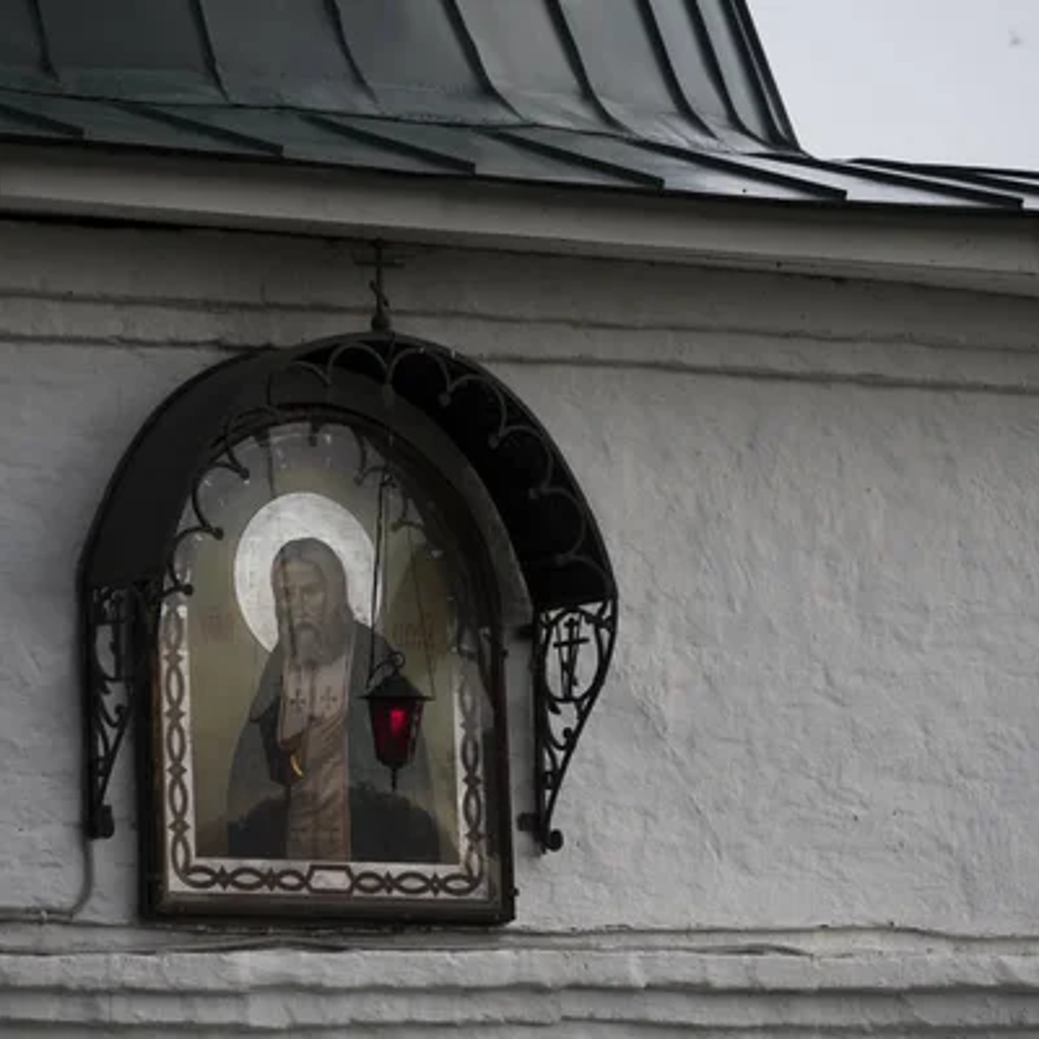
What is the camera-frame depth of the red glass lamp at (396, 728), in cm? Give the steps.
Edge pixels: (381, 678), (398, 786)
Actual size parallel to the image plane ≈ 22.7 cm
Size in the image = √((398 - 381)² + (786 - 678)²) = 109 px
Focal length ≈ 5820 px
Distance from the camera = focal length × actual size / size in the image = 5820 × 22.7 / 109 = 1212.1 cm
